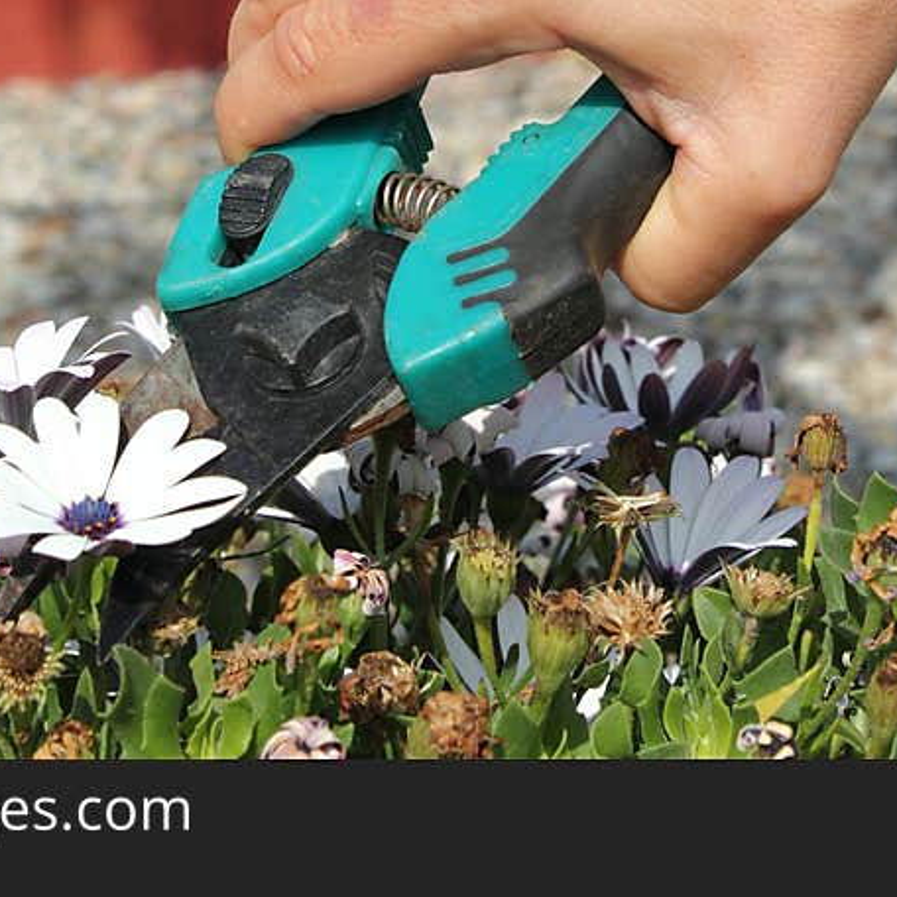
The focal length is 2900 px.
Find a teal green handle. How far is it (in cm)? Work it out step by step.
Pixel: (522, 256)
Edges: (412, 402), (632, 111)
Span in pixels = sqrt((632 - 412)^2 + (402 - 111)^2) = 365 px
Actual span: about 7.1 cm
Distance = focal length * actual span / span in pixels = 2900 * 7.1 / 365 = 56.4 cm
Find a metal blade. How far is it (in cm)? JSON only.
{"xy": [132, 414], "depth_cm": 57.5}
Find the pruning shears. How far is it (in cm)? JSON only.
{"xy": [372, 298], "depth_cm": 57.2}
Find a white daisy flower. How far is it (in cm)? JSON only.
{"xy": [93, 480], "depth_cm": 52.3}
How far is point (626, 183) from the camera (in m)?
0.571
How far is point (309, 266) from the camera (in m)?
0.577
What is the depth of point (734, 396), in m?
0.621
